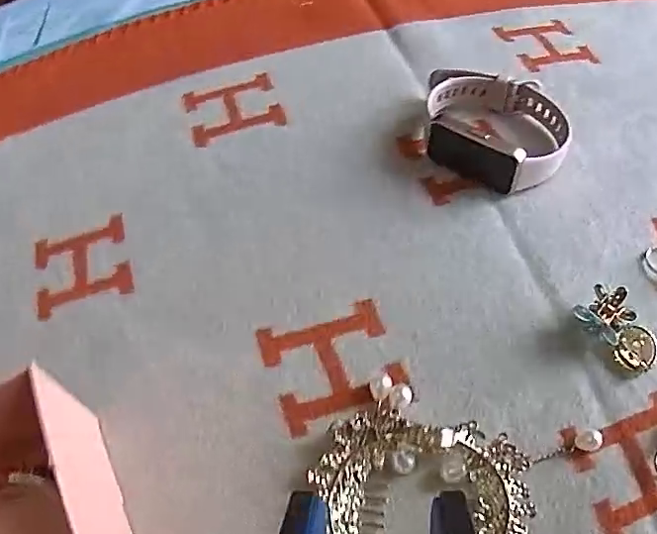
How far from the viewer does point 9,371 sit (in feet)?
0.739

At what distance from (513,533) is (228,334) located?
0.124m

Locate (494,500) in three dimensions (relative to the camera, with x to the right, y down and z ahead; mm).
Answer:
(53, 75, 180)

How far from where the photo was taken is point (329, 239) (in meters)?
0.245

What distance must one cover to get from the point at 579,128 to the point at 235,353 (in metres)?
0.191

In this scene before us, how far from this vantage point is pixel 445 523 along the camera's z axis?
0.330ft

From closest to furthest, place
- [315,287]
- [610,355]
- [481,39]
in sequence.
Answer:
[610,355]
[315,287]
[481,39]

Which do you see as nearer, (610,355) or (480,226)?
(610,355)

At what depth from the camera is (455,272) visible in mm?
231

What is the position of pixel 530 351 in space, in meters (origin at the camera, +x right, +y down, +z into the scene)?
(0.073, 0.030, 0.210)

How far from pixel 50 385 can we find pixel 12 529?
0.062 metres

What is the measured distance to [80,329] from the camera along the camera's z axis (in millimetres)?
233

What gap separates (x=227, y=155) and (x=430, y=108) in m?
0.095

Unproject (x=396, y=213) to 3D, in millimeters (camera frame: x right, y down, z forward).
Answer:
(28, -22, 250)

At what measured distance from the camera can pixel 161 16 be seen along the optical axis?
353 mm

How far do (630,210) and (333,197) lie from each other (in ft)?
0.425

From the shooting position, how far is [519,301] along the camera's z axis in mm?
222

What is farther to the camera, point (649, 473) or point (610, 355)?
point (610, 355)

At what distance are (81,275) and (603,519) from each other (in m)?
0.225

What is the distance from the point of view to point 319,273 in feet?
0.775

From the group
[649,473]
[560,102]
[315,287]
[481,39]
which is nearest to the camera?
[649,473]

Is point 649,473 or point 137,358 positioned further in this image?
point 137,358

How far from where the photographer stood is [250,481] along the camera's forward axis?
0.193 metres
